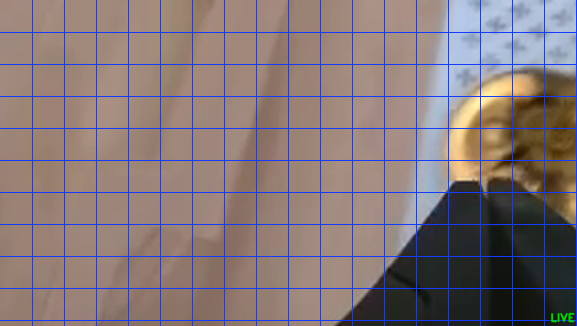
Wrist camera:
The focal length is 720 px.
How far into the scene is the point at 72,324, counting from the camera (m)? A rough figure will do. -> 0.39
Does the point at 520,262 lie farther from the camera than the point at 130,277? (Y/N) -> N
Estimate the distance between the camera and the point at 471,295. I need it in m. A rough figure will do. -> 0.07
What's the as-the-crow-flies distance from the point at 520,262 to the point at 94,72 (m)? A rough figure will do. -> 0.39
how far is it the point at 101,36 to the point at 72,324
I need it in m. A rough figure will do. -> 0.16
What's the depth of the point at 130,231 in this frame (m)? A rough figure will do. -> 0.40
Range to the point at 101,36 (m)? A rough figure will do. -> 0.44
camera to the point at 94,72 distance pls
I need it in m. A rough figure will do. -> 0.44
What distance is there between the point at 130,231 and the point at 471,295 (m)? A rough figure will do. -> 0.35
